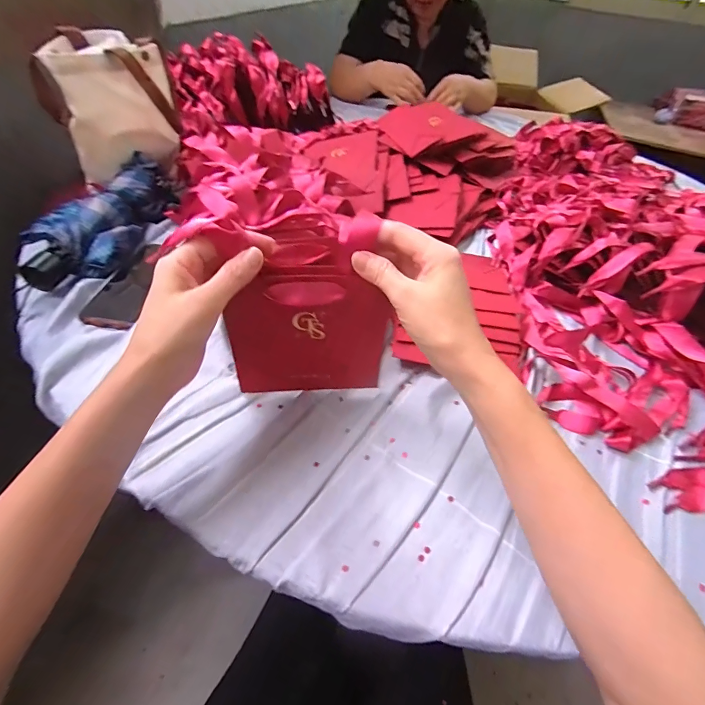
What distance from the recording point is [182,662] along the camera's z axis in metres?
0.902

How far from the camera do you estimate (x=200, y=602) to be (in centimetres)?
96.8

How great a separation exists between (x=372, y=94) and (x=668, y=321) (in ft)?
3.154

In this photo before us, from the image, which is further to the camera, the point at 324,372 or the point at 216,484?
the point at 324,372

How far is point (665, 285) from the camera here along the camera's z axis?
1.453 feet

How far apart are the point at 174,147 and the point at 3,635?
25.46 inches

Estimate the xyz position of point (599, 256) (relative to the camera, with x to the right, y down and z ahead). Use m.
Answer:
(0.313, -0.121, 0.482)

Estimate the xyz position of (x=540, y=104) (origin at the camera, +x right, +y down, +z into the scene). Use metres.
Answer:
(0.856, -1.128, 1.731)

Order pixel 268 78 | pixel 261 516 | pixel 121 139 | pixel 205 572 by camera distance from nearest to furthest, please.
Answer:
pixel 261 516 < pixel 121 139 < pixel 268 78 < pixel 205 572

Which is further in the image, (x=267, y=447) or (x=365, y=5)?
(x=365, y=5)

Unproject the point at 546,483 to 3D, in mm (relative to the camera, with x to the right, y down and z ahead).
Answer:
(118, 79, 231)

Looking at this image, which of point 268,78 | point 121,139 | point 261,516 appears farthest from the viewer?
point 268,78

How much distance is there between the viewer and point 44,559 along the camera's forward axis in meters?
0.229

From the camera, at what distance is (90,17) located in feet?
2.298

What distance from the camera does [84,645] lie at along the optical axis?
0.893m

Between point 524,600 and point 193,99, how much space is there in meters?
0.876

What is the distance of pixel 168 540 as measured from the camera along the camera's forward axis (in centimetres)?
102.0

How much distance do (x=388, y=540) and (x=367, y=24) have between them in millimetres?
1368

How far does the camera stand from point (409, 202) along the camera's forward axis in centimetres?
62.8

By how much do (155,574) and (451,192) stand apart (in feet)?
3.719

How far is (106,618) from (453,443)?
1.050 meters

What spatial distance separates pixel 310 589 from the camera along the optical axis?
0.279 metres

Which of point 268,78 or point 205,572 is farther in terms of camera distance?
point 205,572
